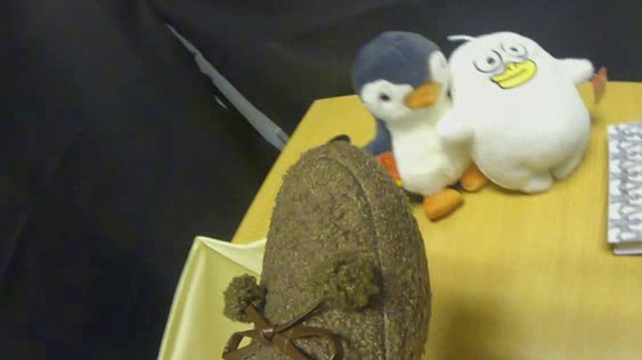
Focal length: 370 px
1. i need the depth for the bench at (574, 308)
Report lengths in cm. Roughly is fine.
Around 28 cm.
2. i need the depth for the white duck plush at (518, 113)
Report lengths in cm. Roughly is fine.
Around 33 cm.
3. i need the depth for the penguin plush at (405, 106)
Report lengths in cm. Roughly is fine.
Around 36 cm.
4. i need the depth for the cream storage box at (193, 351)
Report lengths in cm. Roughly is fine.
Around 35 cm.
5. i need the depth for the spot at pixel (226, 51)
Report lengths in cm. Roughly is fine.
Around 90 cm.
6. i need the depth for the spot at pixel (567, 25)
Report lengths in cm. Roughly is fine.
Around 44 cm.
